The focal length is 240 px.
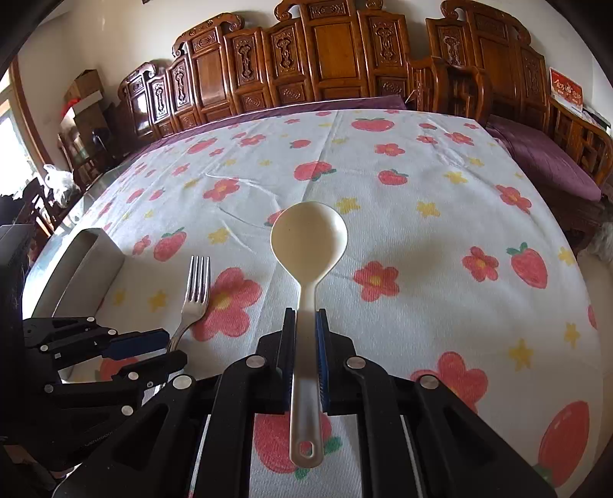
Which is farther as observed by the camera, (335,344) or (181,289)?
(181,289)

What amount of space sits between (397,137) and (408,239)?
229 millimetres

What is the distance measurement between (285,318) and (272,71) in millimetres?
1263

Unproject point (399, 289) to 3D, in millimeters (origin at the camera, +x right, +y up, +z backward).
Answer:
(69, -22, -162)

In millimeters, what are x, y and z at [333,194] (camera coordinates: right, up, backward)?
(31, 70, -248)

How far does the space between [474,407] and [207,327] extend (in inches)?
7.93

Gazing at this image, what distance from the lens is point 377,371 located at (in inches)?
2.90

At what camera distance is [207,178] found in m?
0.340

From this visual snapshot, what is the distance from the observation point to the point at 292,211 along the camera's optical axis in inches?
6.91

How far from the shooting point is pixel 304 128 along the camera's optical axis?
400mm

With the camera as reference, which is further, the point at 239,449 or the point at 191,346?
the point at 191,346

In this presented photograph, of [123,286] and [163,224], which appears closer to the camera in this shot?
[123,286]

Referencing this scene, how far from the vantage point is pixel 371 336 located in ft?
0.475

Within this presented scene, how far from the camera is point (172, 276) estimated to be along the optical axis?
0.214 m

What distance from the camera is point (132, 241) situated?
0.279 meters

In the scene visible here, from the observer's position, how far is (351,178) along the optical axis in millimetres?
262

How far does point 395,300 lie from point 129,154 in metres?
2.051

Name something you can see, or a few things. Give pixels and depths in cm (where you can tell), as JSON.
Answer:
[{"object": "white holder box", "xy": [82, 268]}, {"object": "worktop", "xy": [440, 184], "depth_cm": 23.1}, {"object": "fork", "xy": [195, 295], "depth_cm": 18.9}]
